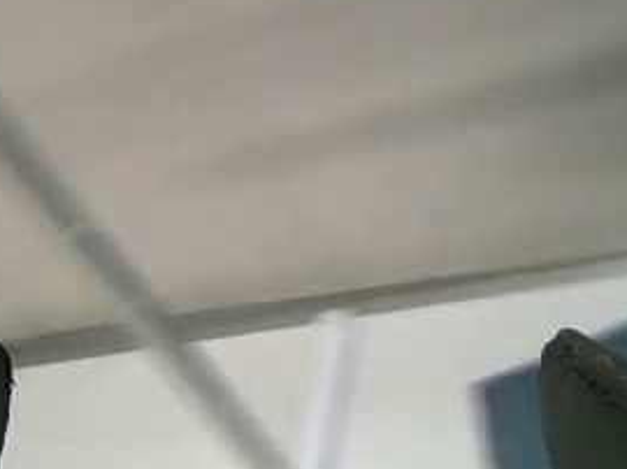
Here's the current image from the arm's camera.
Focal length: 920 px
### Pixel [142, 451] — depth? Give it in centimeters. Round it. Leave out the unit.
83

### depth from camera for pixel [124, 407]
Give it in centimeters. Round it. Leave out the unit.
89

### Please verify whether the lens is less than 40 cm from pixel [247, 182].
no

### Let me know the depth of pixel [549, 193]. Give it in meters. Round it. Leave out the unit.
0.74

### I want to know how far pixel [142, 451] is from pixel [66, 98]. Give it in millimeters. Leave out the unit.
323

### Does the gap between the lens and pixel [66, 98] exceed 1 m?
no

